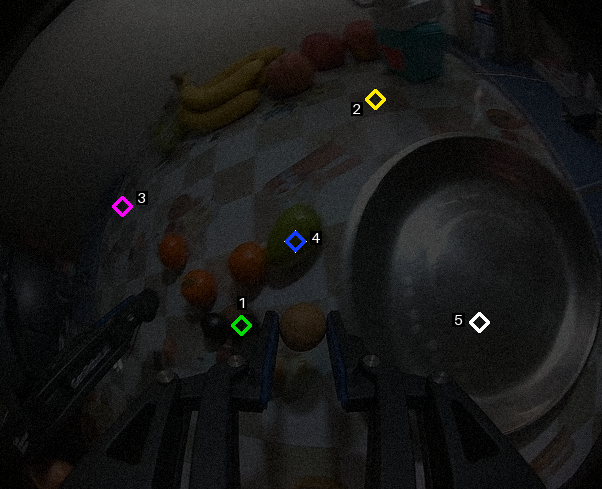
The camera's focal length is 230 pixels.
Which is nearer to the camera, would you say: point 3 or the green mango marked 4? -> The green mango marked 4 is the nearer one.
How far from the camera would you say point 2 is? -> 8.8 in from the camera.
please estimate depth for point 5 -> Its depth is about 5.0 in.
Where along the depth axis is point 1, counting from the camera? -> The camera is 7.0 in from point 1.
